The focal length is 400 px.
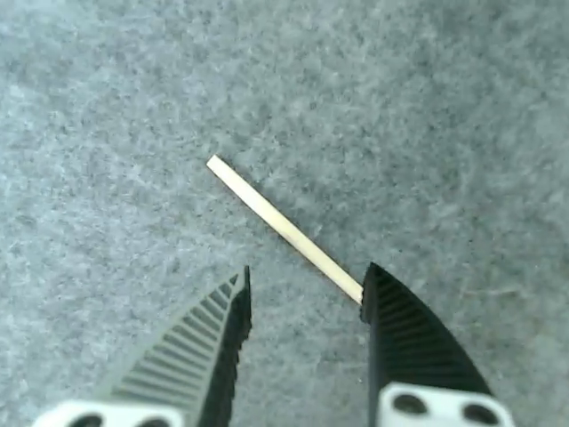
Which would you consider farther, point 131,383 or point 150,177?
point 150,177

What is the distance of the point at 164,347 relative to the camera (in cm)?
9.2

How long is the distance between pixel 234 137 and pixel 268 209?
2.7 centimetres

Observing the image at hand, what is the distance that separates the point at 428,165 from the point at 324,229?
0.138 feet

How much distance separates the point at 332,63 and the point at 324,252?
0.211 ft

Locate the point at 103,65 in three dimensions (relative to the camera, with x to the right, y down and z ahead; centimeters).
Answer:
(-5.4, -4.5, 12.2)

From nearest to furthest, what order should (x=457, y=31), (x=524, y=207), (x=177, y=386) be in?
(x=177, y=386)
(x=457, y=31)
(x=524, y=207)

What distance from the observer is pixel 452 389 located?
80 mm

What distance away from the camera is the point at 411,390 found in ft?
0.252

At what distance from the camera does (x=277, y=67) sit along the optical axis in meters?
0.125

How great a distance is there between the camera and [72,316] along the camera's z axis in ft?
0.488

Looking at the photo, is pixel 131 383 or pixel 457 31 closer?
pixel 131 383

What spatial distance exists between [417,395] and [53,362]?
0.461 feet

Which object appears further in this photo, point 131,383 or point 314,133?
point 314,133

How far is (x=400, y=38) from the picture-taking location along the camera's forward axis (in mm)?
124

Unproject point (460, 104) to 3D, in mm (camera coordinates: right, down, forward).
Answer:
(58, -36, 132)

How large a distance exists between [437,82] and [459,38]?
14 mm

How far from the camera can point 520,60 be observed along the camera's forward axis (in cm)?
12.9

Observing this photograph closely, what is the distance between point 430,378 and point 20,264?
13.6cm

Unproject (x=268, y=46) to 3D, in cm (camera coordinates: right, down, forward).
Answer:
(-0.4, -5.1, 12.3)

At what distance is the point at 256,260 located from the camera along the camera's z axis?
14.6 cm

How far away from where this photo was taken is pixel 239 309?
114 mm

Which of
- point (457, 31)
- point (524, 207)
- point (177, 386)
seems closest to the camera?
point (177, 386)
